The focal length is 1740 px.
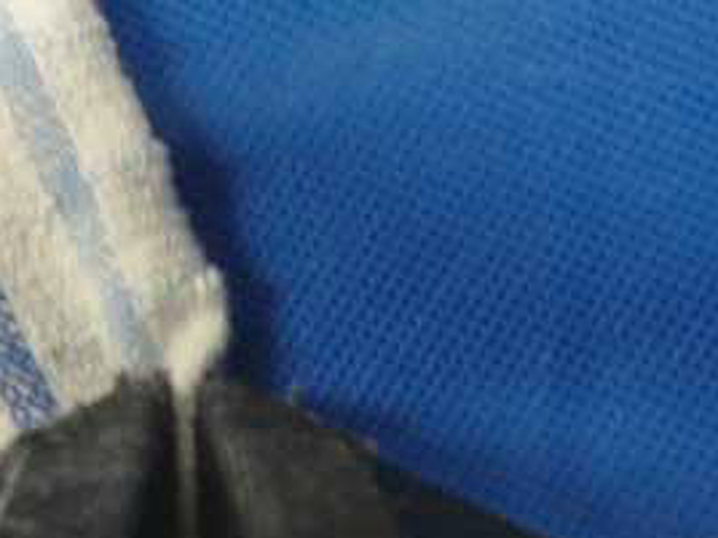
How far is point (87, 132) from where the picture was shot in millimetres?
167

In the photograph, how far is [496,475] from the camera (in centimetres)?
17.1

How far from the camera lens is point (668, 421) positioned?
0.17 metres

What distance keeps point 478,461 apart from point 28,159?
0.173 feet

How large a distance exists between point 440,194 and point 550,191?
0.035ft

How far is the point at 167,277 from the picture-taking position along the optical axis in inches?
6.79

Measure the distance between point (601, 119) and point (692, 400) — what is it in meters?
0.03

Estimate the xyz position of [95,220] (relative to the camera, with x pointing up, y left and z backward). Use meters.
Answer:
(0.005, 0.025, -0.166)

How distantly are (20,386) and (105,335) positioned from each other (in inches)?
0.41

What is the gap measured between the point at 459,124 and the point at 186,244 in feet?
0.10

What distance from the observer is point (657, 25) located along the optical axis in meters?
0.17

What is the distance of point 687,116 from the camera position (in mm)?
175

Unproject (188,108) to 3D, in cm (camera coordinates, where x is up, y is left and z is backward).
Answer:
(1.6, 1.7, -17.4)

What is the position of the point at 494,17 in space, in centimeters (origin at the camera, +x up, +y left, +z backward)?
(2.5, -1.3, -17.5)

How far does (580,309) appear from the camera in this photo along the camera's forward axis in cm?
17.3

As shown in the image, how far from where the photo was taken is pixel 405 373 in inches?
6.81

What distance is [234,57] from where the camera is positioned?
0.574 feet
